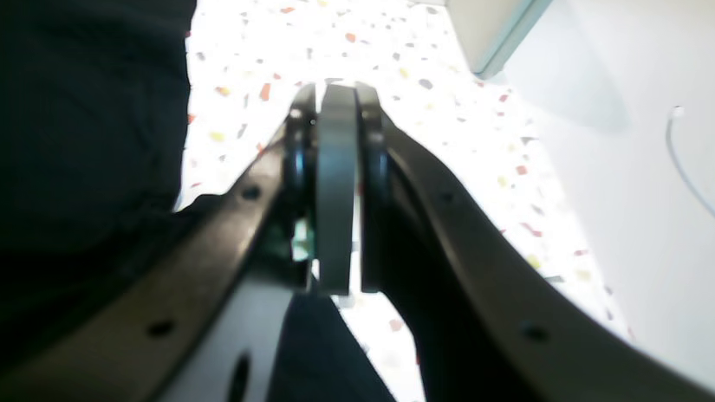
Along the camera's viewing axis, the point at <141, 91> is 13.4 in out.
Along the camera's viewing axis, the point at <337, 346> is 11.7 in out.
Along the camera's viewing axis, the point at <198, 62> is 14.7 in out.
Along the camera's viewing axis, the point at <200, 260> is 2.7 in out.
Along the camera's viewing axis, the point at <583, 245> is 15.5 in out.
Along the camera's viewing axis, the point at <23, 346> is 9.8 in out.
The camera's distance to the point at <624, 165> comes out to 17.9 in.
